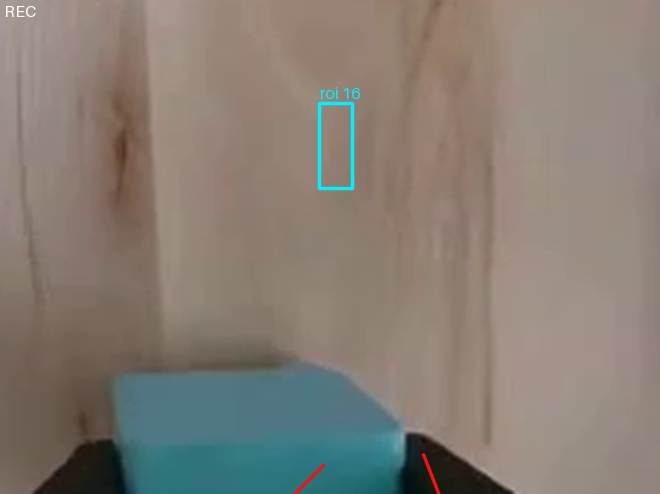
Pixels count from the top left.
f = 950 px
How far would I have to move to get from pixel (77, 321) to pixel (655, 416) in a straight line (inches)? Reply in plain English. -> The distance separating pixel (77, 321) and pixel (655, 416) is roughly 3.3 inches.
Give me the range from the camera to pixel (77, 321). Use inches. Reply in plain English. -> The range from the camera to pixel (77, 321) is 4.8 inches.
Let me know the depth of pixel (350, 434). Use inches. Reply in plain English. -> Looking through the camera, pixel (350, 434) is about 3.7 inches away.
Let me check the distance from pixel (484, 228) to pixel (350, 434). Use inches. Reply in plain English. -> The 3D distance between pixel (484, 228) and pixel (350, 434) comes to 1.9 inches.
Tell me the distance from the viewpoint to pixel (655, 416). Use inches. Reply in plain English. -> Pixel (655, 416) lies at roughly 5.6 inches from the camera.
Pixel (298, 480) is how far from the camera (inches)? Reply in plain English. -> Pixel (298, 480) sits 3.6 inches from the camera.
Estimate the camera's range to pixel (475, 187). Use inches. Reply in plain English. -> Relative to the camera, pixel (475, 187) sits at a depth of 5.2 inches.
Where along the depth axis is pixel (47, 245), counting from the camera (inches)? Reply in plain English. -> Pixel (47, 245) has a depth from the camera of 4.7 inches.
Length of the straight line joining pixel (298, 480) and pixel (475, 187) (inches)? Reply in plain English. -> Taking depth into account, pixel (298, 480) and pixel (475, 187) are 2.1 inches apart.
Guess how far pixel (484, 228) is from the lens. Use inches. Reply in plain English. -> From where the picture was taken, pixel (484, 228) is about 5.2 inches away.
